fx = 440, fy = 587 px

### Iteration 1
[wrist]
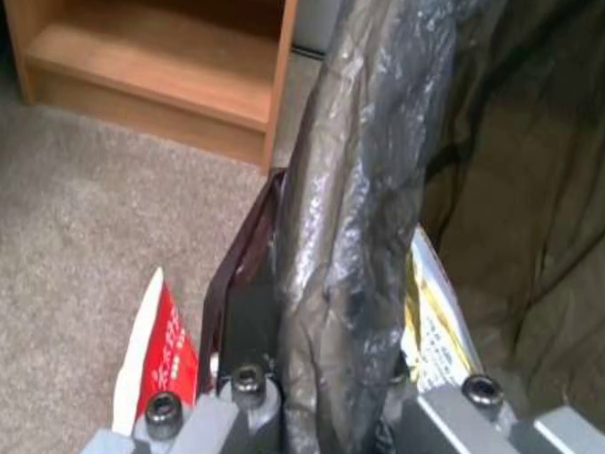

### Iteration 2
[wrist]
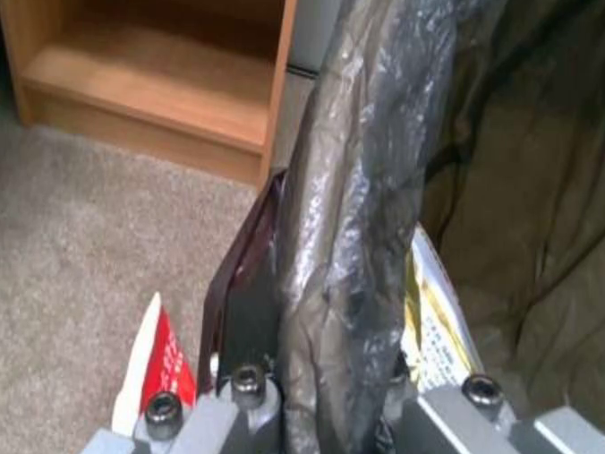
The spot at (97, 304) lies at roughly 517 millimetres from the camera.
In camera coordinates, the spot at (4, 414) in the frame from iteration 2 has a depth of 419 millimetres.
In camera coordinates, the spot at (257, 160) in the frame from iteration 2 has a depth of 668 millimetres.
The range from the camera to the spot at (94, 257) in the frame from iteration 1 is 531 millimetres.
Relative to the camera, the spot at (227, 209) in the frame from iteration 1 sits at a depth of 625 millimetres.
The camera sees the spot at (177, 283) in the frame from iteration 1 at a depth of 540 millimetres.
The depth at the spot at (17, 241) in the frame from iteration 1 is 515 millimetres.
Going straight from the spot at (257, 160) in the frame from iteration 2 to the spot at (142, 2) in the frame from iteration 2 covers 360 millimetres.
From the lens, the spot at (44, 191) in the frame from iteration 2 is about 590 millimetres away.
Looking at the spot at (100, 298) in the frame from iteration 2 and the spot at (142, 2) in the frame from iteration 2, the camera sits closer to the spot at (100, 298) in the frame from iteration 2.
